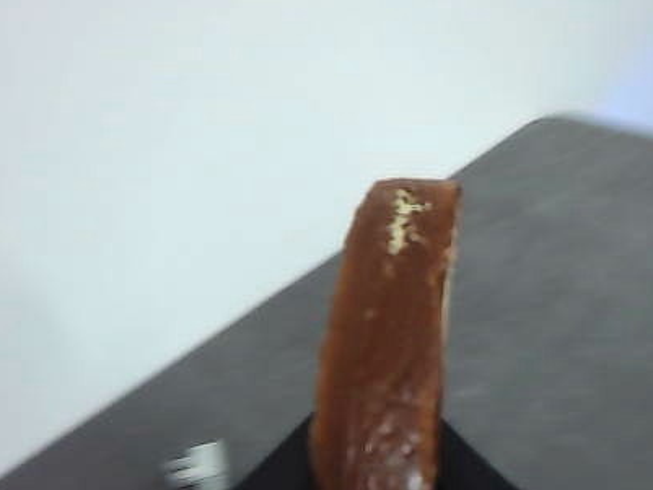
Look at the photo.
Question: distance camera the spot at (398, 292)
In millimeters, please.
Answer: 96

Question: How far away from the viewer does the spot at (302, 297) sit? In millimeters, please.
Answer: 837

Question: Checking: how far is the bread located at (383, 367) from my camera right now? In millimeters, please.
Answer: 92

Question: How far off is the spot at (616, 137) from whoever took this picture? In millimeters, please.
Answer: 1037

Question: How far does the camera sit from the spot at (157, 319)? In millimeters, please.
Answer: 746

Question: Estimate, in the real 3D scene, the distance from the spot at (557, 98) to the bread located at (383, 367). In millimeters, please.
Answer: 1142

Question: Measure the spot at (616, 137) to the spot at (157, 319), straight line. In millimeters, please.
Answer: 688

